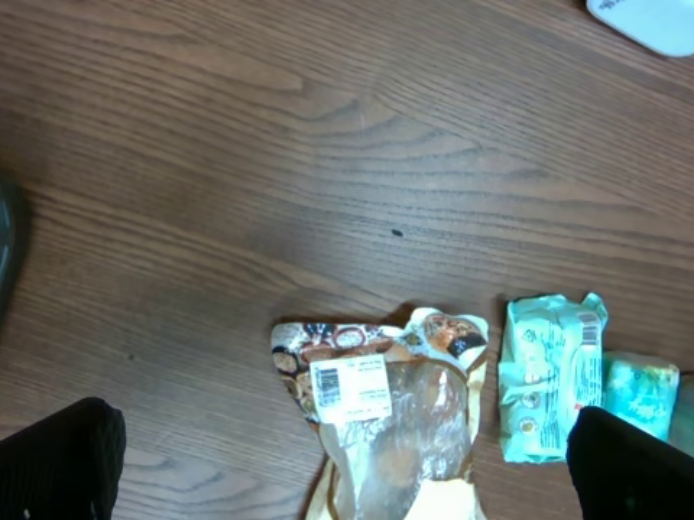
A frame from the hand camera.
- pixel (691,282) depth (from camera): 36 cm.
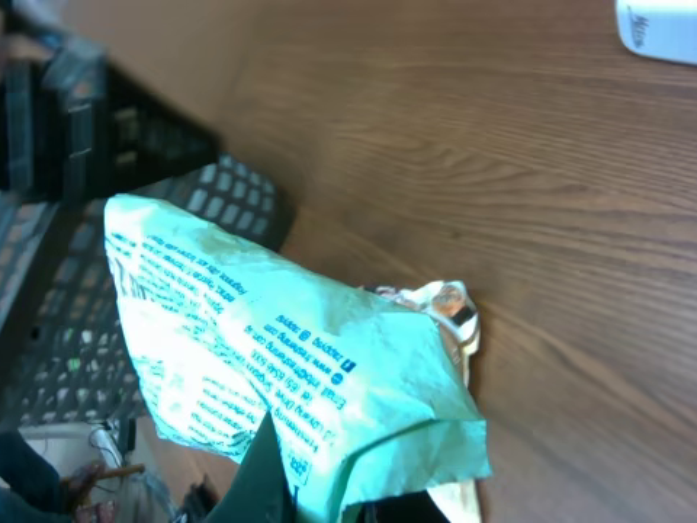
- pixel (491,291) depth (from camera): 41 cm.
